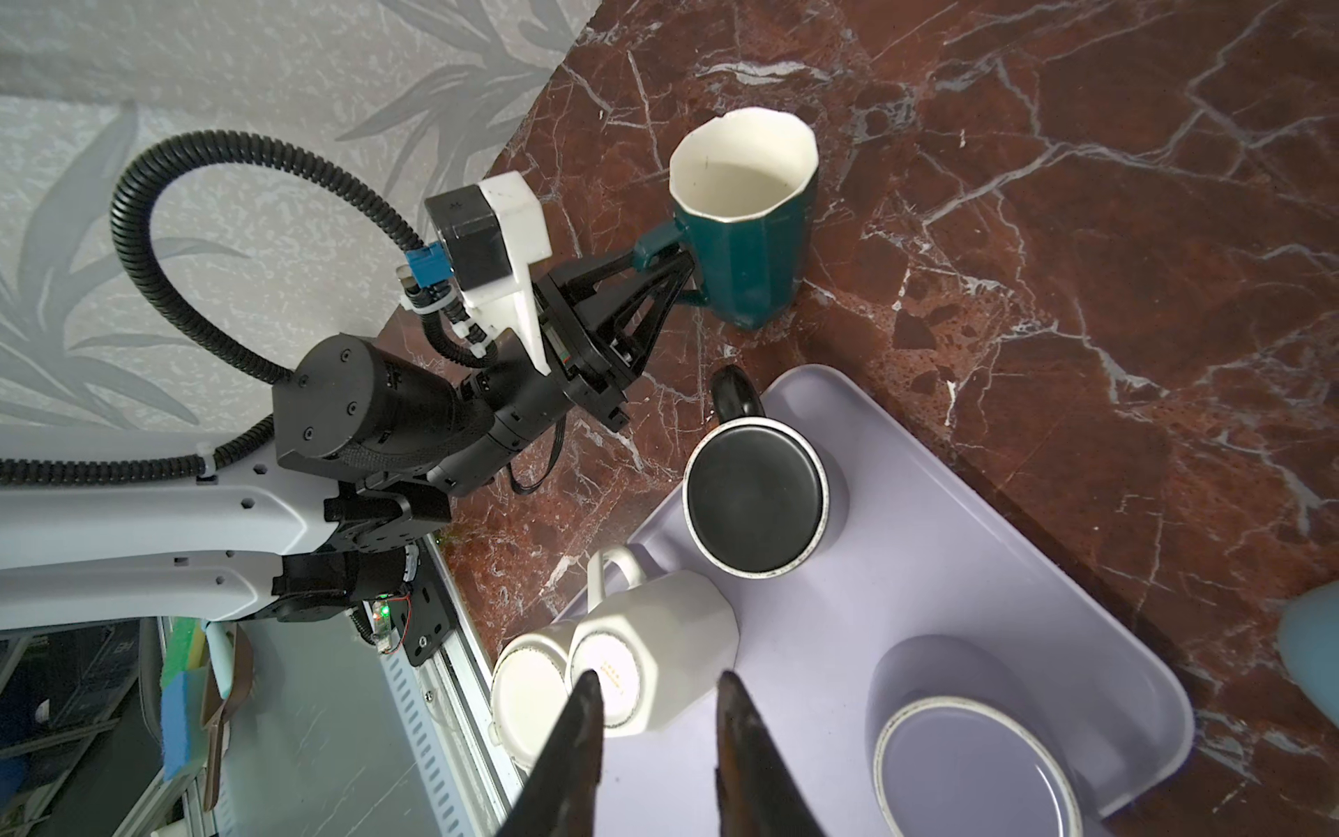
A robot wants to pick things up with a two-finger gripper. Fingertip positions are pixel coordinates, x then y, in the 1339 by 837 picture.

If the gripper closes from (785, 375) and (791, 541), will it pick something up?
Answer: No

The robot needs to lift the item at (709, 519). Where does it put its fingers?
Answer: [[770, 583], [775, 416]]

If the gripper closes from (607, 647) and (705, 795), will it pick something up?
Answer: No

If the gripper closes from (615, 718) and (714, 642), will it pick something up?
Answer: Yes

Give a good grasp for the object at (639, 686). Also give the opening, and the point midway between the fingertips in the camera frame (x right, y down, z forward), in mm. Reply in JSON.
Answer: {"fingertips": [[582, 670], [656, 574]], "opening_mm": 78, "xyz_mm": [-22, 116, 291]}

